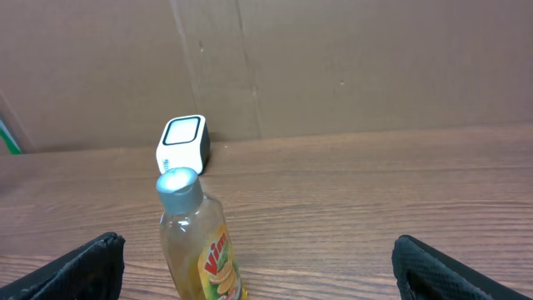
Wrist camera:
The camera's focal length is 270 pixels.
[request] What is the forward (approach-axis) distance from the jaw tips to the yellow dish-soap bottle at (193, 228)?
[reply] 9.4 centimetres
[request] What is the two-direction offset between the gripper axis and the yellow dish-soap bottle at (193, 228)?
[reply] left: 5.6 centimetres / down: 7.4 centimetres
